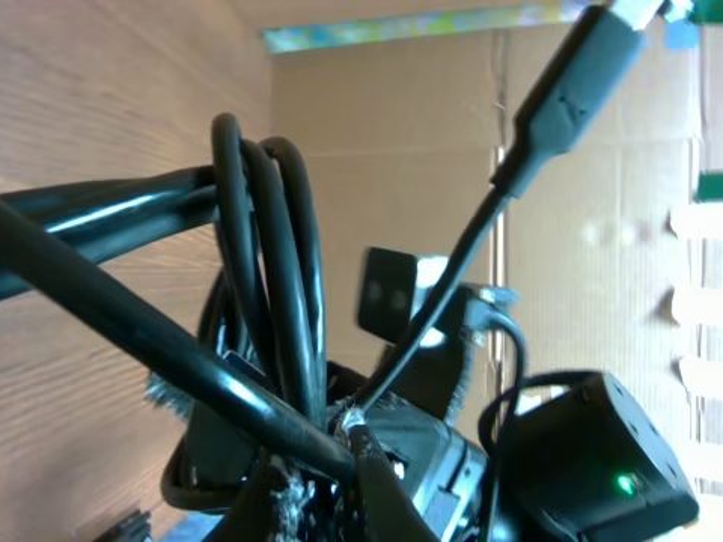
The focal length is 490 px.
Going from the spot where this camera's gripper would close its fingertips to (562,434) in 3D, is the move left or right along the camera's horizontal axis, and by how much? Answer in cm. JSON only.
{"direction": "right", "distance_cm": 9.7}

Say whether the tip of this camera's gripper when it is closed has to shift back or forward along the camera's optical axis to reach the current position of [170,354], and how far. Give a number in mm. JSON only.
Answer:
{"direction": "back", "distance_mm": 26}

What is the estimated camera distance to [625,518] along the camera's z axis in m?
0.226

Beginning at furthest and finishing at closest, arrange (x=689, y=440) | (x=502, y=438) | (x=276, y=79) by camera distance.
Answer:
(x=276, y=79) → (x=689, y=440) → (x=502, y=438)

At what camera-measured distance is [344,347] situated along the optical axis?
93.2 centimetres

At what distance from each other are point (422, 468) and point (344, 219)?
78.9 centimetres

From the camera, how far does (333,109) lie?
947mm

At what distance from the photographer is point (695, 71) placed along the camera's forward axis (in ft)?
2.689

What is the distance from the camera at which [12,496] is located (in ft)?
1.336

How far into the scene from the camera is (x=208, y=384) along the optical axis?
0.070m

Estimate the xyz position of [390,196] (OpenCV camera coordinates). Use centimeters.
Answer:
(5.3, -13.9, 91.7)

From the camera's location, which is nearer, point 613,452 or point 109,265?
point 613,452

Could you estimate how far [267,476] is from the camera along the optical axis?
69mm

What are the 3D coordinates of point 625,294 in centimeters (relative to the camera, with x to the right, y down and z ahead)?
(43.8, 3.9, 83.5)

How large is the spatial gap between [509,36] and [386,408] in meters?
0.876

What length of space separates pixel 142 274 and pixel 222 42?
418 millimetres

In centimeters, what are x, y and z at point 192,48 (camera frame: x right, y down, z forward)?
(-24.3, -31.8, 68.5)

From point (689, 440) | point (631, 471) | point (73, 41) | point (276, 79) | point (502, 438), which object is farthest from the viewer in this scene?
point (276, 79)

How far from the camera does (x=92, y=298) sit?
0.067 meters

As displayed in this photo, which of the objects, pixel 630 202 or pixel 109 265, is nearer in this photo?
pixel 109 265

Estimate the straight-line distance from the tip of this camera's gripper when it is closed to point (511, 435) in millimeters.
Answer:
172

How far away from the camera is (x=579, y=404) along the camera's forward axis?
0.227 metres

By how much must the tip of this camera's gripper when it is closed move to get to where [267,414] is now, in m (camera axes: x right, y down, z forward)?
(-0.008, -0.012, -0.023)

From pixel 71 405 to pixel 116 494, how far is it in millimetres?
136

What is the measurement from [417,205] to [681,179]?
16.82 inches

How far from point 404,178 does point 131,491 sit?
65.9cm

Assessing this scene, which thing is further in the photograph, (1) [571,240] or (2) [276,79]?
(2) [276,79]
